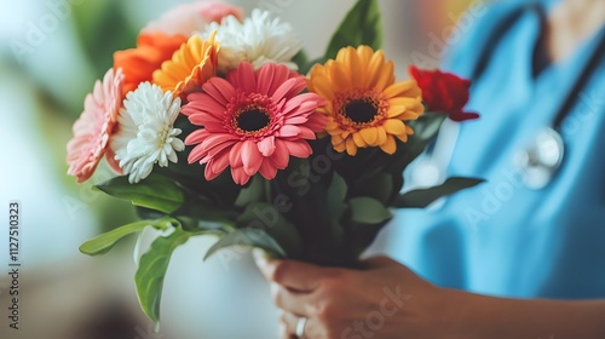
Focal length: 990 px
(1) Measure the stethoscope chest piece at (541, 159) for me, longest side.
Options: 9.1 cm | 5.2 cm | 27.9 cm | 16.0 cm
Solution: 5.2 cm
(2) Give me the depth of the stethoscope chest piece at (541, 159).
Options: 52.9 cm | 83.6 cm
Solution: 83.6 cm
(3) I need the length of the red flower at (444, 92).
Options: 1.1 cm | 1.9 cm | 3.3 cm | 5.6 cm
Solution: 5.6 cm
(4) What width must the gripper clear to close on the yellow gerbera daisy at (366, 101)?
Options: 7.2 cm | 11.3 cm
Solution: 7.2 cm
